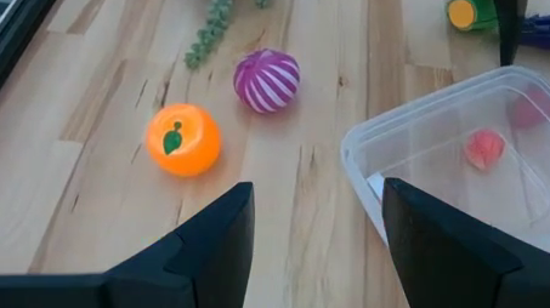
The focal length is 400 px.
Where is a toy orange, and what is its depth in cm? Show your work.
Pixel: (183, 132)
Endpoints: (158, 113), (210, 165)
Span in the image = sqrt((210 - 158)^2 + (165 - 113)^2) = 74 px
Physical span ≈ 5.3 cm
Depth = focal length * physical span / span in the image = 400 * 5.3 / 74 = 28.6 cm
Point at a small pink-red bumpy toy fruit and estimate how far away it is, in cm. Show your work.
Pixel: (486, 143)
Endpoints: (473, 164), (495, 132)
Span in the image = sqrt((495 - 473)^2 + (164 - 132)^2) = 39 px
Physical span ≈ 3.1 cm
Depth = focal length * physical span / span in the image = 400 * 3.1 / 39 = 31.8 cm
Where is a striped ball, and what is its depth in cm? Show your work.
Pixel: (267, 78)
Endpoints: (244, 102), (291, 56)
Span in the image = sqrt((291 - 244)^2 + (102 - 56)^2) = 66 px
Physical span ≈ 5.2 cm
Depth = focal length * physical span / span in the image = 400 * 5.2 / 66 = 31.5 cm
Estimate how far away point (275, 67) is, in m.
0.306
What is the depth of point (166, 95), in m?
0.348
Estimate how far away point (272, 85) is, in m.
0.306
